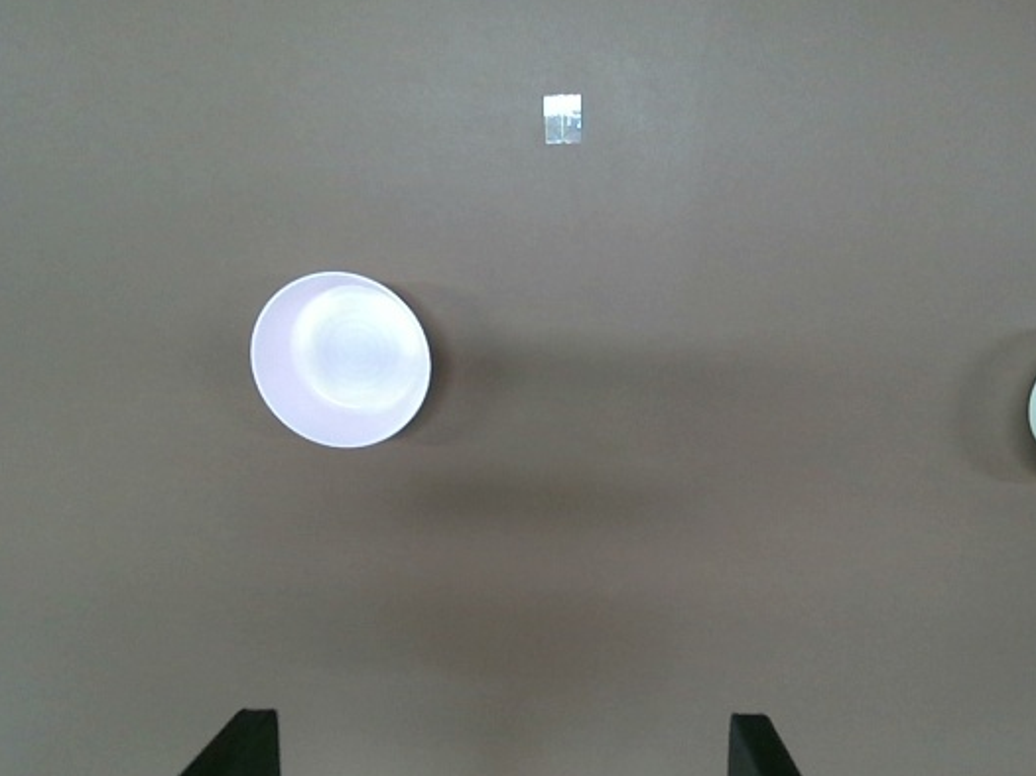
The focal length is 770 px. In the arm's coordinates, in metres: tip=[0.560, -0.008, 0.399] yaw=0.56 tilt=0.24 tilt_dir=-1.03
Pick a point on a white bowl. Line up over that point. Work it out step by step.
White bowl: at (341, 357)
Spot straight below the gripper: (542, 345)
Error right in the picture: about -0.146 m
Error up in the picture: about -0.004 m
Picture right, in the arm's axes = (cos(yaw), sin(yaw)) = (cos(0.56), sin(0.56)) = (0.847, 0.531)
Picture up, in the arm's axes = (-sin(yaw), cos(yaw)) = (-0.531, 0.847)
Move = error right * picture right + error up * picture up = -0.146 * (0.847, 0.531) + (-0.004) * (-0.531, 0.847) = (-0.122, -0.081) m
New position = tip + move = (0.560, -0.008) + (-0.122, -0.081) = (0.438, -0.089) m
Length of the move = sqrt((-0.122)^2 + (-0.081)^2) = 0.146 m
Lined up before moving (within 0.02 m)? 0.146 >= 0.02, so no
